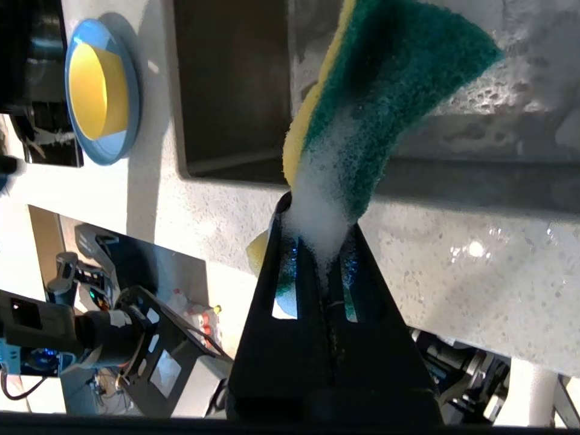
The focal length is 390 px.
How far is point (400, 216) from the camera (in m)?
0.308
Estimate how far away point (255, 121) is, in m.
0.559
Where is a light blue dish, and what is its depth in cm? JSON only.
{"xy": [108, 148], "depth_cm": 56.2}
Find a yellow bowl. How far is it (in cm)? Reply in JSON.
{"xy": [97, 77], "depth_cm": 48.4}
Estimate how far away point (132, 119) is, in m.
0.504
